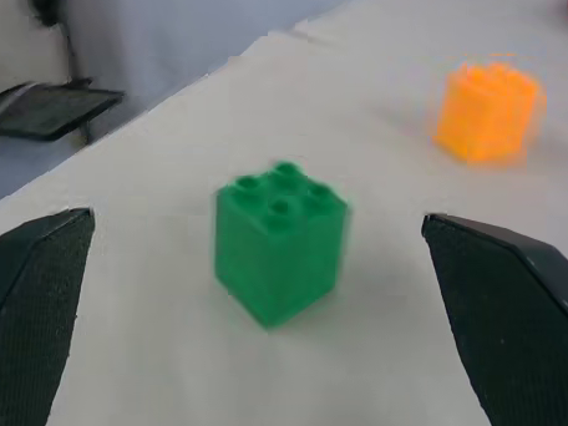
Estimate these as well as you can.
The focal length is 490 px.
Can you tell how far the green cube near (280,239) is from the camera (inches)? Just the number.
5.8

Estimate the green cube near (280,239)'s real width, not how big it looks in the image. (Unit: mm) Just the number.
51

